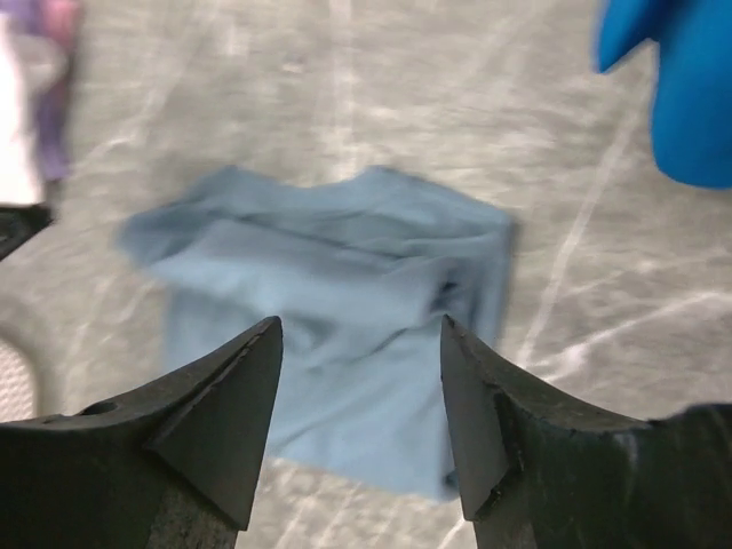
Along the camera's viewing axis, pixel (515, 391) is eight centimetres out.
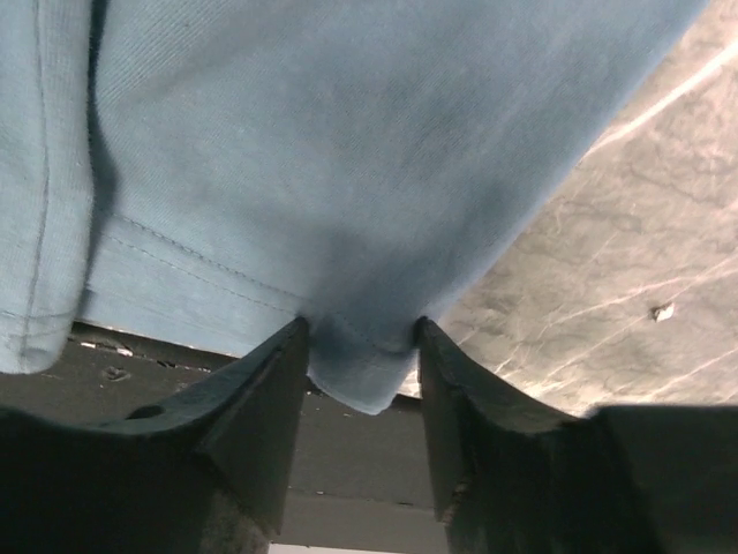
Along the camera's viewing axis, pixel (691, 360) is nineteen centimetres out.
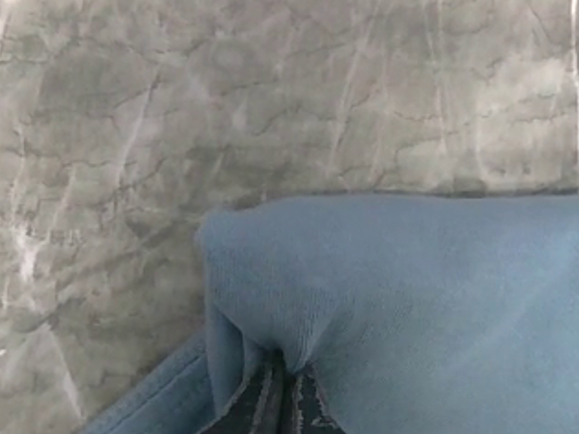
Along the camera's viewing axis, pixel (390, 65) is sixteen centimetres out.
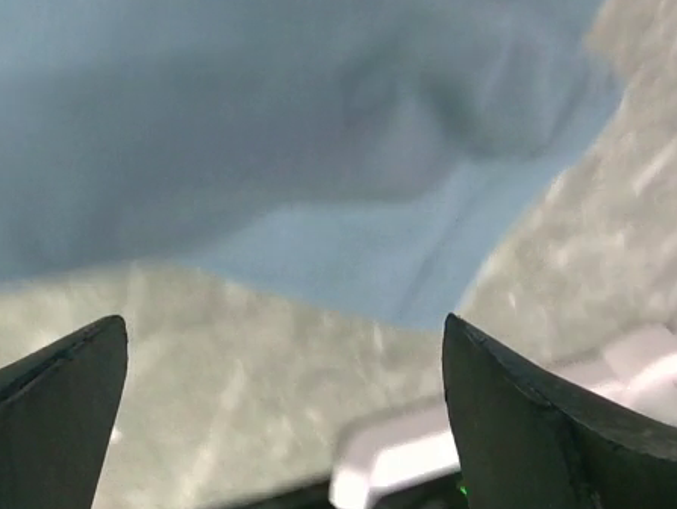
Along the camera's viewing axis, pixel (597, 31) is twenty-one centimetres out.
